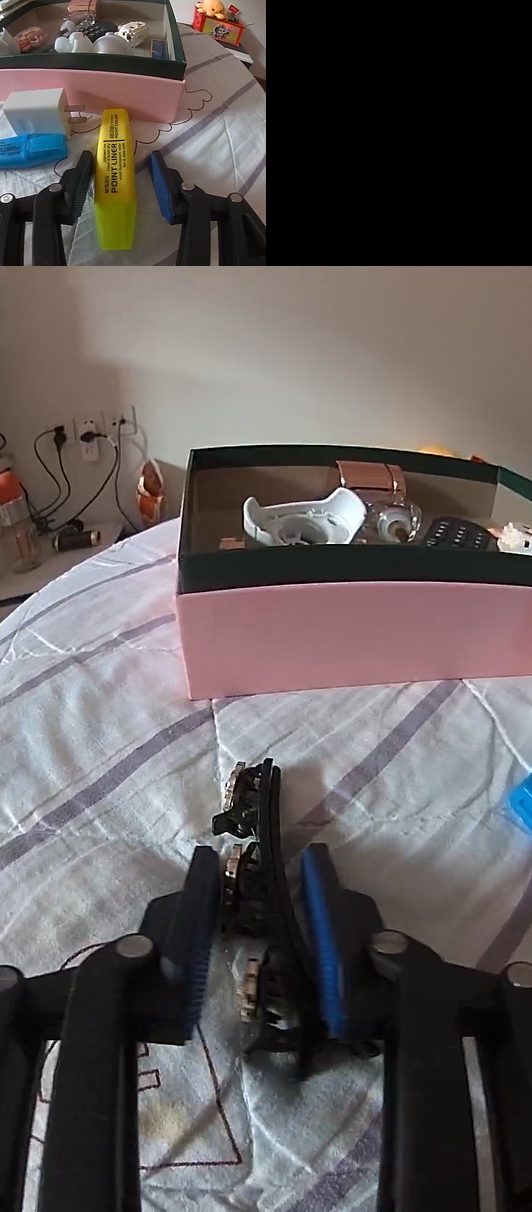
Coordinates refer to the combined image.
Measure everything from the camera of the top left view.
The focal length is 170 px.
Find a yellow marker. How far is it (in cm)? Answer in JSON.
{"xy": [115, 172], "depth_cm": 9.6}
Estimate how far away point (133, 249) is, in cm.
7.6
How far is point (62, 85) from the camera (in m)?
0.125
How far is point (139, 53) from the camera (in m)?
0.196
